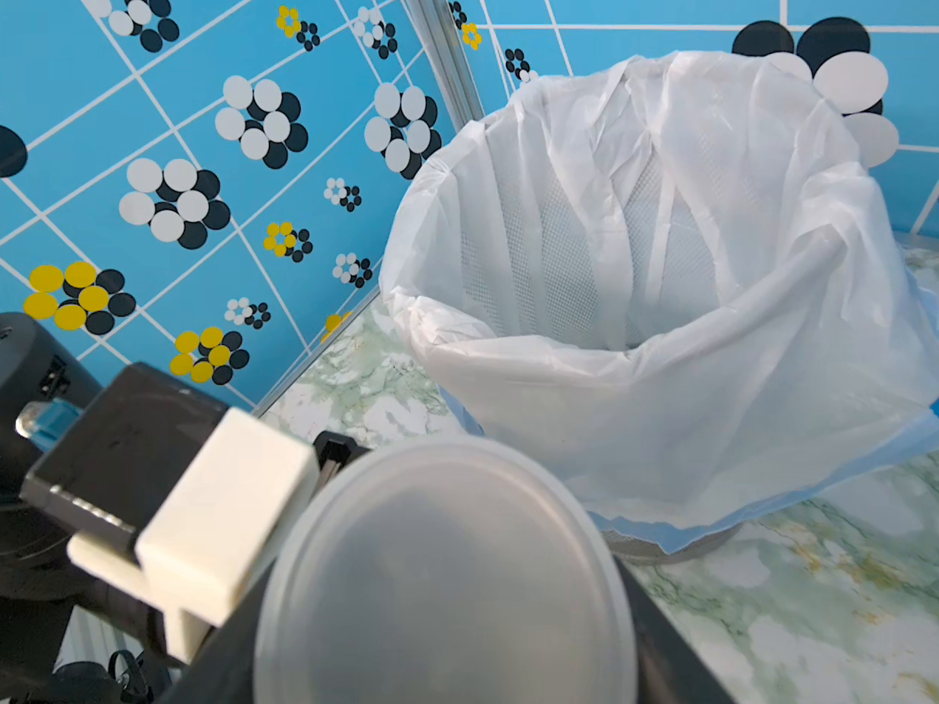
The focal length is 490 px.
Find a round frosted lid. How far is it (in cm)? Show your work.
Position in the image: (495, 642)
Opposite edges: (265, 595), (624, 595)
Size in pixels = 624 − 265 = 359 px
Physical size ≈ 5.3 cm
Distance = focal length × physical size / size in pixels = 490 × 5.3 / 359 = 7.2 cm
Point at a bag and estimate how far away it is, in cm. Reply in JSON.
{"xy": [657, 303], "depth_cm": 42.6}
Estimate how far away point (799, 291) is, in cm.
18.7
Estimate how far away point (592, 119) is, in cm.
34.0
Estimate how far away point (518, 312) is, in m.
0.415
